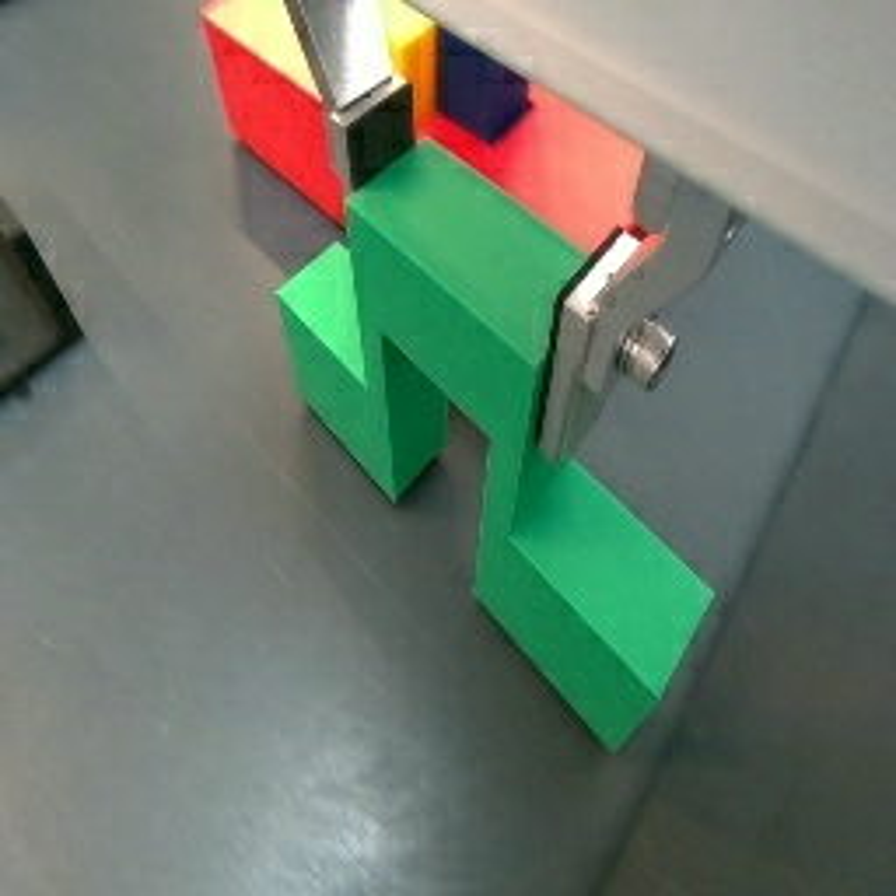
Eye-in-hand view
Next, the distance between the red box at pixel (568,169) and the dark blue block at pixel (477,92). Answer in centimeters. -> 4.4
